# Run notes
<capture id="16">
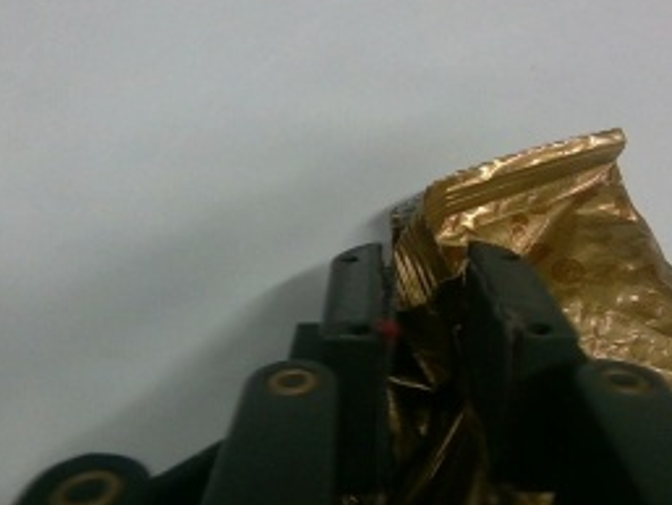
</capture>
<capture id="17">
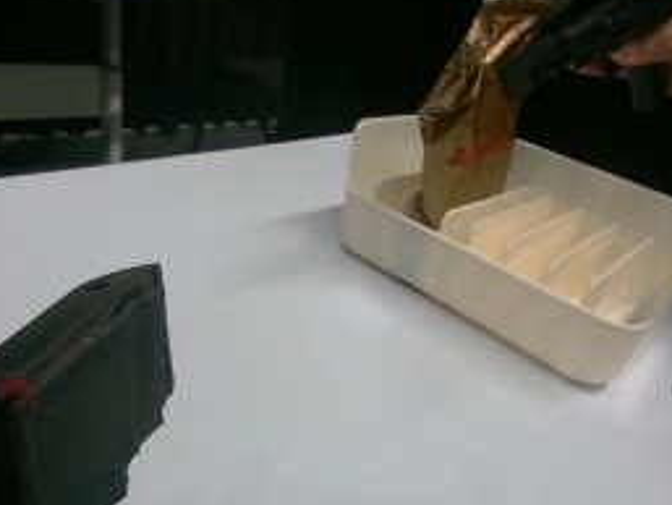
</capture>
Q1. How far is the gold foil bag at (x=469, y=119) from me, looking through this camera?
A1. 35.9 cm from the camera.

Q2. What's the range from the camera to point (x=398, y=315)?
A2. Around 35.9 cm.

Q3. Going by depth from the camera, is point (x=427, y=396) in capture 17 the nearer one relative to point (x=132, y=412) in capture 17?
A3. no

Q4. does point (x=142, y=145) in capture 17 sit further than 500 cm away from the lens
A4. no

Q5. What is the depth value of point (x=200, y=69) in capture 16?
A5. It's about 13.9 cm away.

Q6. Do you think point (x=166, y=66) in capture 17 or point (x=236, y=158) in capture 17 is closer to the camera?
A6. I'd say point (x=236, y=158) in capture 17.

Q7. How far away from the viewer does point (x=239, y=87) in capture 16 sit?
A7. Close to 13.8 cm.

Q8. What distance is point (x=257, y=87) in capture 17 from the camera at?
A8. It's 178.4 cm away.

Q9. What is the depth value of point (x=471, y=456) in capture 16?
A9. Estimated at 8.2 cm.

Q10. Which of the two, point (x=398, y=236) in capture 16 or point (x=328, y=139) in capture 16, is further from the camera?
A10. Point (x=328, y=139) in capture 16 is further away.

